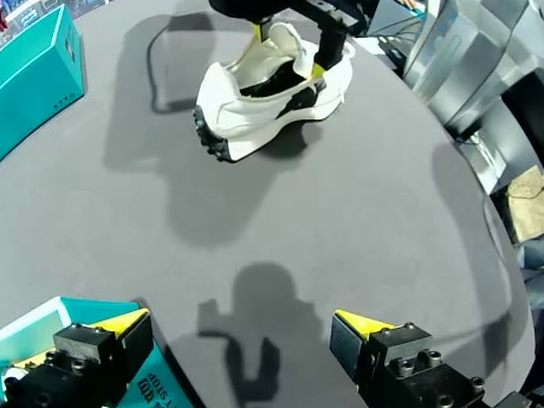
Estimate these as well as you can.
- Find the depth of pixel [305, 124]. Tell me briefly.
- Pixel [305, 124] appears at a camera distance of 0.365 metres.
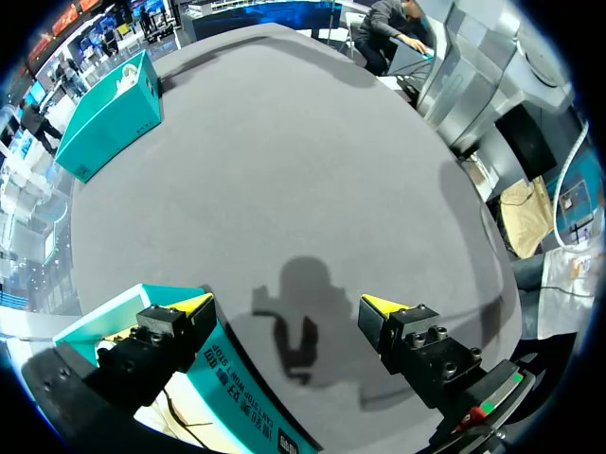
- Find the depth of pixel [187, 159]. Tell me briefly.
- Pixel [187, 159] appears at a camera distance of 0.328 metres.
